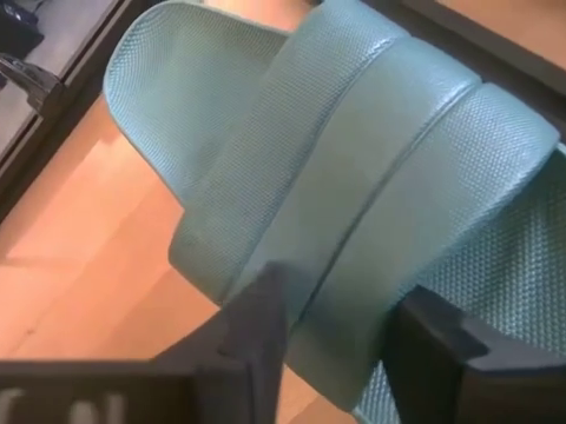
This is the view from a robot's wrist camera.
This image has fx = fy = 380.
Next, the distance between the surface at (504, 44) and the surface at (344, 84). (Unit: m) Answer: Somewhere around 0.072 meters.
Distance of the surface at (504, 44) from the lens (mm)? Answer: Roughly 128 millimeters.
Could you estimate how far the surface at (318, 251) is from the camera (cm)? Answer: Roughly 9.5 centimeters from the viewpoint.
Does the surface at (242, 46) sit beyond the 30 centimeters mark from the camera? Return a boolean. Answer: false
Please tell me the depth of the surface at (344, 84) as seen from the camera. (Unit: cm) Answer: 9.7 centimeters from the camera.
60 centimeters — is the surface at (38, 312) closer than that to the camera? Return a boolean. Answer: true
